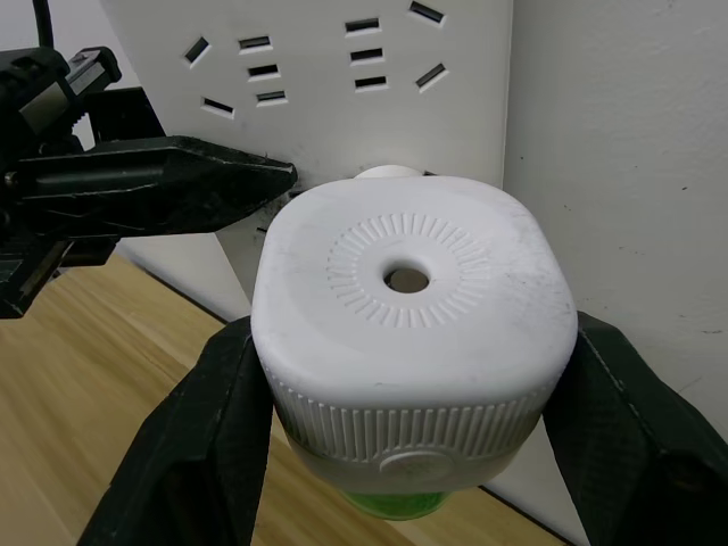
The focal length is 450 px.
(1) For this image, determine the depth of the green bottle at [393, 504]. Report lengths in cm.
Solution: 9.2 cm
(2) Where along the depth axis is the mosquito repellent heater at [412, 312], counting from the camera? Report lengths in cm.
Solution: 7.3 cm
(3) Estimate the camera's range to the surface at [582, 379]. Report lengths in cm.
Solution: 7.7 cm
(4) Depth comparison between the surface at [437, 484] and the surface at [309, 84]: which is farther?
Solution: the surface at [309, 84]
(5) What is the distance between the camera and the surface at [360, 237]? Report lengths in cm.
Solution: 8.5 cm
